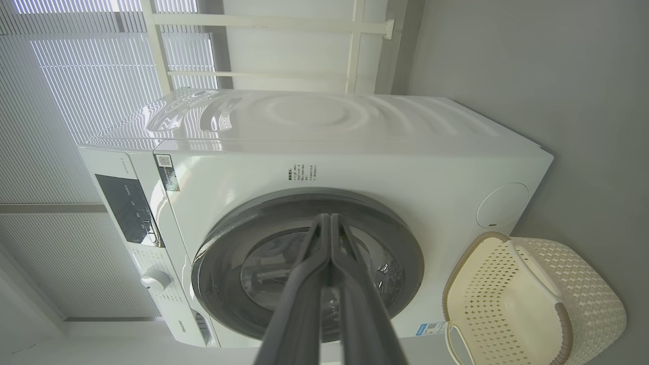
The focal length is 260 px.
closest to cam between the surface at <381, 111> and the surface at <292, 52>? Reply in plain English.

That would be the surface at <381, 111>.

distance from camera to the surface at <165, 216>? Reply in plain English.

About 0.443 m.

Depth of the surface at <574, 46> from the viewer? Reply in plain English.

Depth: 0.445 m.

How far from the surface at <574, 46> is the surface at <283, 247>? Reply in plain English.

0.650 m or so.

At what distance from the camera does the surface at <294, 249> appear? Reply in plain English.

0.518 m, roughly.

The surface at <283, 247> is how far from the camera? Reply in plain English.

0.516 m.

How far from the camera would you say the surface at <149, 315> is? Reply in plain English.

The surface at <149, 315> sits about 2.069 m away.

